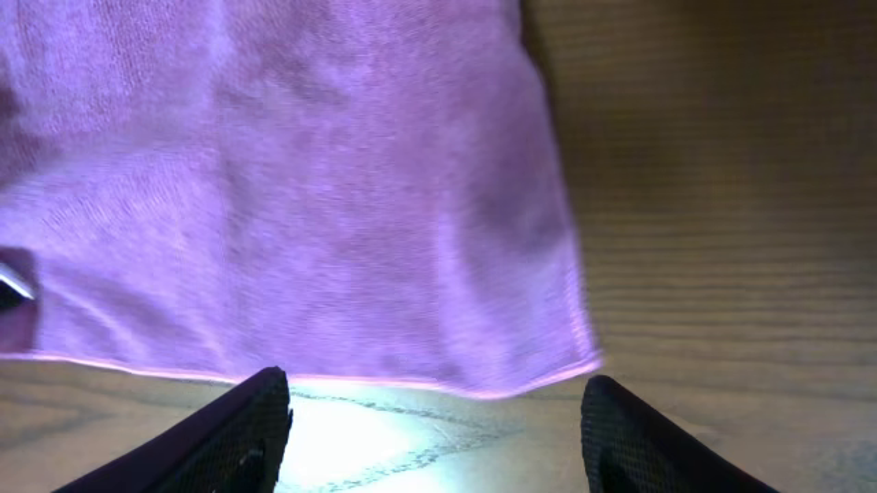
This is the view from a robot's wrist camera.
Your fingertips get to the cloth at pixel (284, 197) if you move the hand 6.8 centimeters left, 0.8 centimeters up and 11.7 centimeters forward.
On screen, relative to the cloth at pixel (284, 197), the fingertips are lower.
